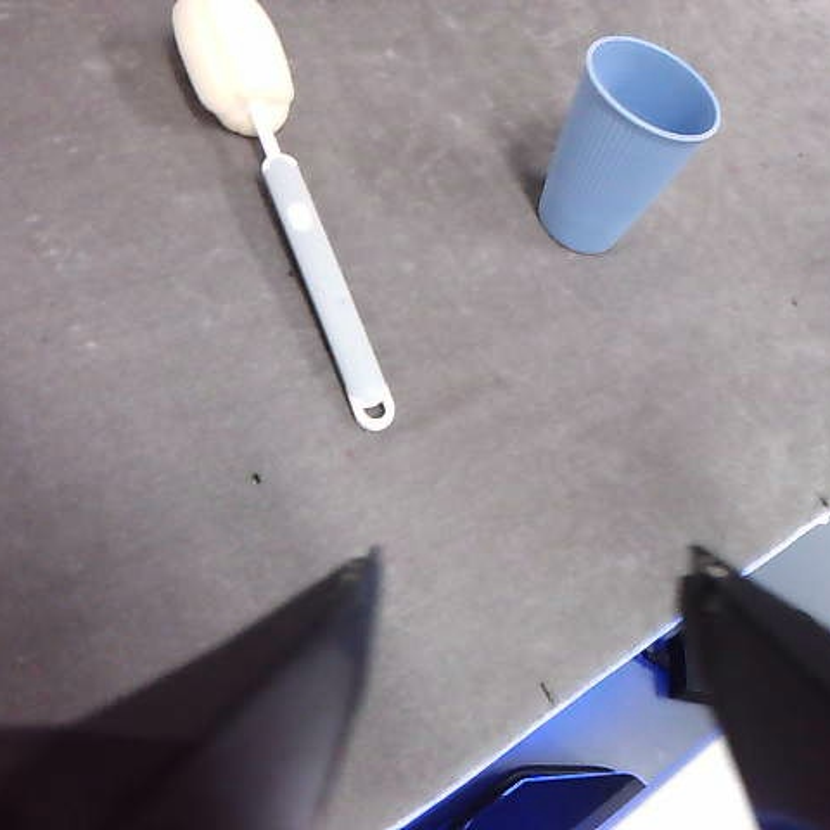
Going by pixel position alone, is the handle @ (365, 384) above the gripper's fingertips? Yes
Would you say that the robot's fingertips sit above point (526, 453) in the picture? No
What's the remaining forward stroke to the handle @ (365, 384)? 0.248 metres
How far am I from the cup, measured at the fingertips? 0.421 metres
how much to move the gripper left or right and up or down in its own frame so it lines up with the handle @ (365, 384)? Left: 0.082 metres, down: 0.048 metres
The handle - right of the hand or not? No
